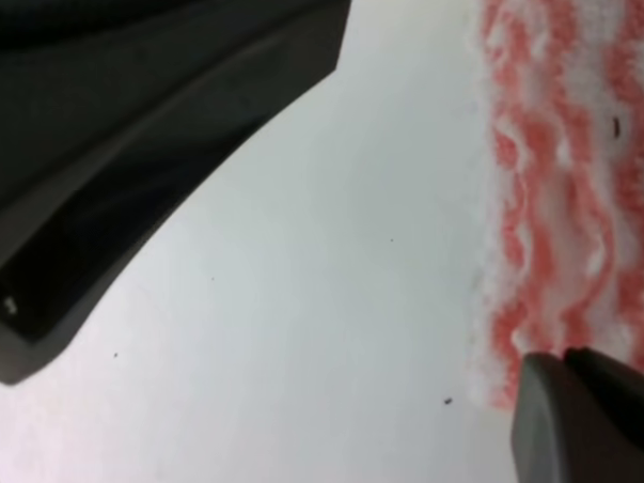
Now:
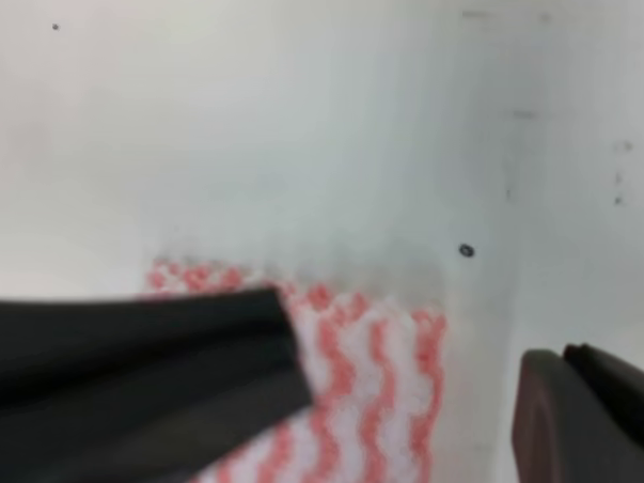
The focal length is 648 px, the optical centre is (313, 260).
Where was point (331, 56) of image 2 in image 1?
out of view
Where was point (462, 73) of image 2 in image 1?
out of view
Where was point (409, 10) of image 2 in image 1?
out of view
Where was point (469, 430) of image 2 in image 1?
out of view
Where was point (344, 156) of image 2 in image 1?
out of view
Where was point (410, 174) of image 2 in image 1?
out of view
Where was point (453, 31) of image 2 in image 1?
out of view
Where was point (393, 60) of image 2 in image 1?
out of view
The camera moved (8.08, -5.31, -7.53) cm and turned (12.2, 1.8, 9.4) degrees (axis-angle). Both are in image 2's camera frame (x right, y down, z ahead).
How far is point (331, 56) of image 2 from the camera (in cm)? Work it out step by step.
Match in image 1: out of view, so can't triangulate
Depth ≈ 18.6 cm
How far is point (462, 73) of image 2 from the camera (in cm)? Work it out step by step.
Match in image 1: out of view, so can't triangulate
Depth ≈ 17.0 cm
